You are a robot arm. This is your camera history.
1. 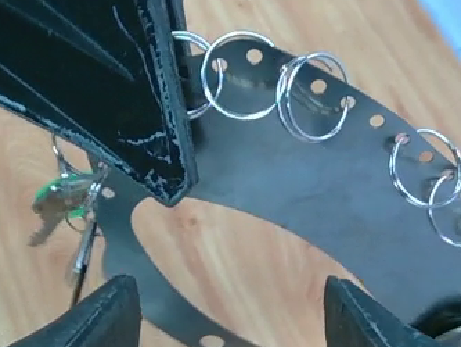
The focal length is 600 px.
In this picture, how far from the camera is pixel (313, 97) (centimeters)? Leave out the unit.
15.8
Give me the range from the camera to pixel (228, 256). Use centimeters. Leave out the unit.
49.7
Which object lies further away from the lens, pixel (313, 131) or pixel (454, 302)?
pixel (454, 302)
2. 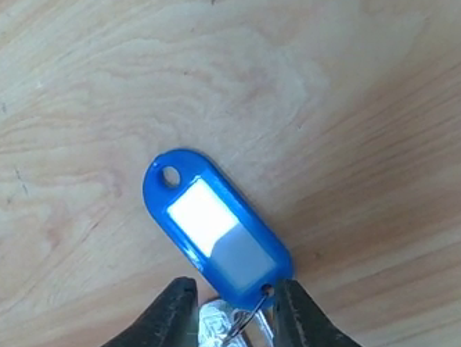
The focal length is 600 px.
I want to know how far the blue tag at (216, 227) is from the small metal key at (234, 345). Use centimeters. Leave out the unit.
3.5
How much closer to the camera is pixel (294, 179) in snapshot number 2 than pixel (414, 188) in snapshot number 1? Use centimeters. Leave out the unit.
2.3
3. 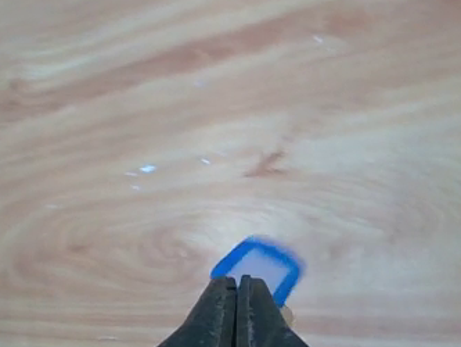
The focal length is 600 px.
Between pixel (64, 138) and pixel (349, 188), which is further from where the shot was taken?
pixel (64, 138)
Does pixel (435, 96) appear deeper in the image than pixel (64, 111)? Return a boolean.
False
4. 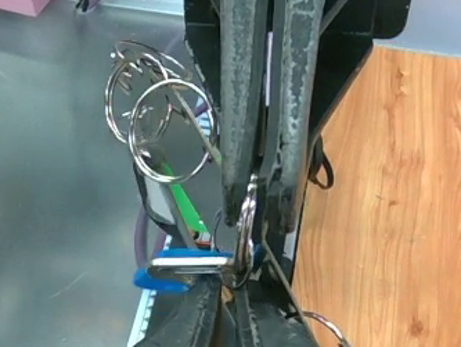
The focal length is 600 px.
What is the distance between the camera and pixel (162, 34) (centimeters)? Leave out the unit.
72.4
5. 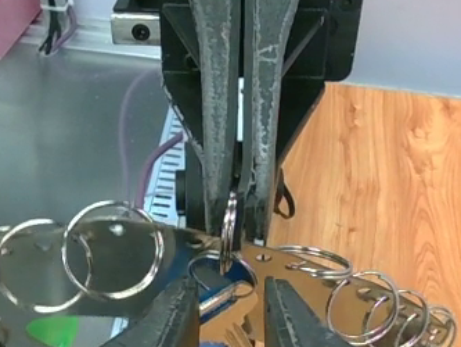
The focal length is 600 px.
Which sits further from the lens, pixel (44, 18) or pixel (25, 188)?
pixel (44, 18)
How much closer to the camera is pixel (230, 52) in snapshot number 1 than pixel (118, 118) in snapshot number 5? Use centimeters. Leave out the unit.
54.6
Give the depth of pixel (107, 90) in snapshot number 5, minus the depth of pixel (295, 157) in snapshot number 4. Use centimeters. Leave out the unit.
62.1
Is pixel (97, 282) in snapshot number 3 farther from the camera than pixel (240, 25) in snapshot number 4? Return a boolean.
True
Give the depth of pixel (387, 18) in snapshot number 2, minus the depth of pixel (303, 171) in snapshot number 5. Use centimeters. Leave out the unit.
-53.3
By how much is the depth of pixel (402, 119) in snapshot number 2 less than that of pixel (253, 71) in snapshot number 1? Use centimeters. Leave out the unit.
2.0
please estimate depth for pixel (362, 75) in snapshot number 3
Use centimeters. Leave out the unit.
26.5
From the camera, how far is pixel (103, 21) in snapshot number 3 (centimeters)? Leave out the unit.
35.0
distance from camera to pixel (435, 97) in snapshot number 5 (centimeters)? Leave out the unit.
74.6
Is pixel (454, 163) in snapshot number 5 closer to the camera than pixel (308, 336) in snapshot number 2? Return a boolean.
False
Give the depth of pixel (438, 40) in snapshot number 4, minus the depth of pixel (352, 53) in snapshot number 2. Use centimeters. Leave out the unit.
62.0
